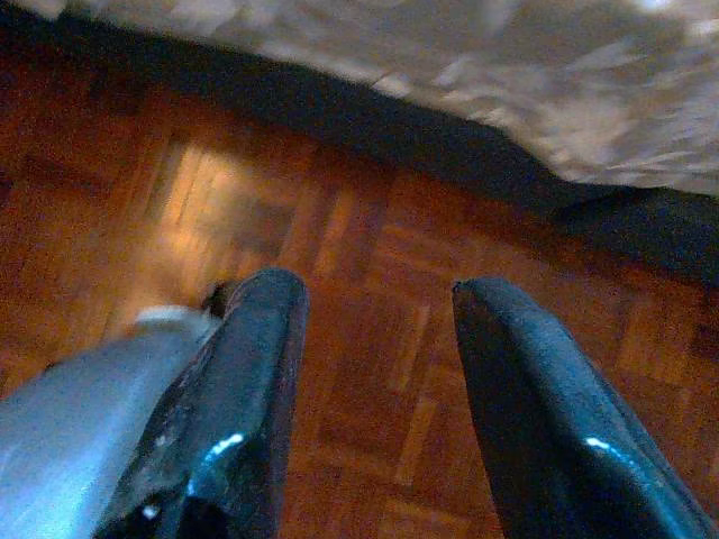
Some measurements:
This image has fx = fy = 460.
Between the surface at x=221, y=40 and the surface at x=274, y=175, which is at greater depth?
The surface at x=274, y=175

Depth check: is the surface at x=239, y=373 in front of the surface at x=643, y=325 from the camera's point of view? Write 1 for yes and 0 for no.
1

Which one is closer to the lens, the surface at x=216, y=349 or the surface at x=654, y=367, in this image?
The surface at x=216, y=349

